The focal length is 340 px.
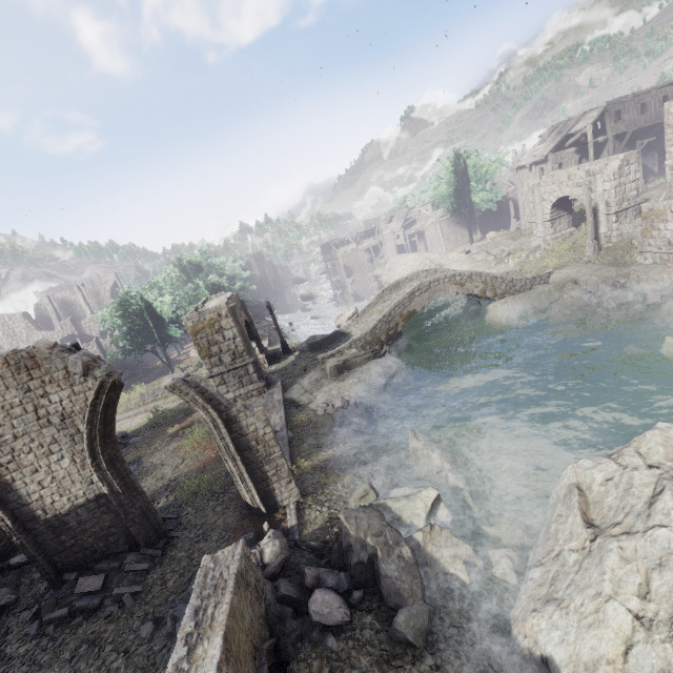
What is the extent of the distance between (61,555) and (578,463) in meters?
15.0

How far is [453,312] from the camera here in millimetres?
30672

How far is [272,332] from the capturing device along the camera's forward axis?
42.1m

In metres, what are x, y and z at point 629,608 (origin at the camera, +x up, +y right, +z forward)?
(-4.48, 4.83, 5.55)

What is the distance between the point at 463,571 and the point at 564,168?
43144mm

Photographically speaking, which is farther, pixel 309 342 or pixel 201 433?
pixel 309 342

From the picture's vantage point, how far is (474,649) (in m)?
6.88

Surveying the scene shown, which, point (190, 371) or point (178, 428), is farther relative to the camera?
point (190, 371)

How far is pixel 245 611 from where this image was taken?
6.35 meters

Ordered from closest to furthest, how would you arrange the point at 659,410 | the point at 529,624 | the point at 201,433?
1. the point at 529,624
2. the point at 659,410
3. the point at 201,433

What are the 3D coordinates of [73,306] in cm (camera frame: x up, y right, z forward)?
(465, -4085, 5219)

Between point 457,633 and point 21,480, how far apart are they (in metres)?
11.5

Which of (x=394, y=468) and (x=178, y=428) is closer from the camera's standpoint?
(x=394, y=468)

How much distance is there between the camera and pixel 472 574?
8648mm

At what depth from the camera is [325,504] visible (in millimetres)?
11477

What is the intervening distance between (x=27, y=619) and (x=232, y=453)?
691cm

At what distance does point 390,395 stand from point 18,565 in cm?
1691

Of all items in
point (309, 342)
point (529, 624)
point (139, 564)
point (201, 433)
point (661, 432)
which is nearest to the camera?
point (529, 624)

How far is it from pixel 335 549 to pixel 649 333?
62.0 feet

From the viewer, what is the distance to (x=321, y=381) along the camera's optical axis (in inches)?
846

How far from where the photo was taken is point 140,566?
966 cm

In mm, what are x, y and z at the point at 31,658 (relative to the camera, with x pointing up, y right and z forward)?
(-7760, -7355, 8102)

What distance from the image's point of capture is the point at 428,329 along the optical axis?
95.7ft
